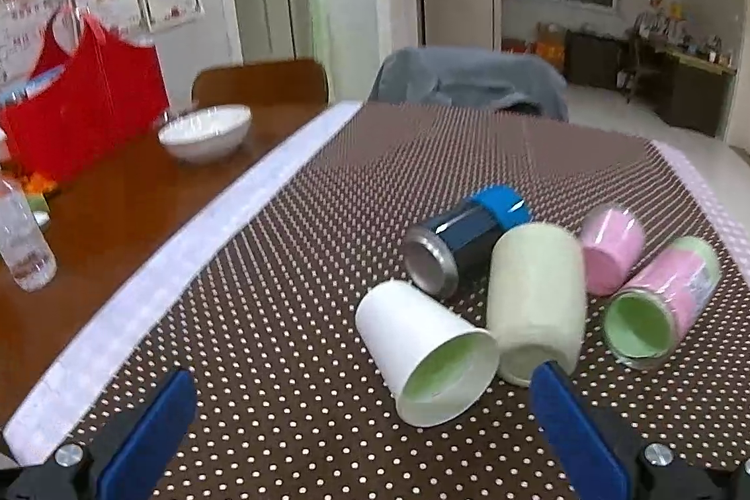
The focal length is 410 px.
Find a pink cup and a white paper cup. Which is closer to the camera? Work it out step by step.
Pink cup: at (613, 235), depth ≈ 30.9 cm
White paper cup: at (440, 372), depth ≈ 25.1 cm
Compare the depths: 25.1 < 30.9
Answer: white paper cup
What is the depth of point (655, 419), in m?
0.22
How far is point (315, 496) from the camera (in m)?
0.21
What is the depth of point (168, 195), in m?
0.55
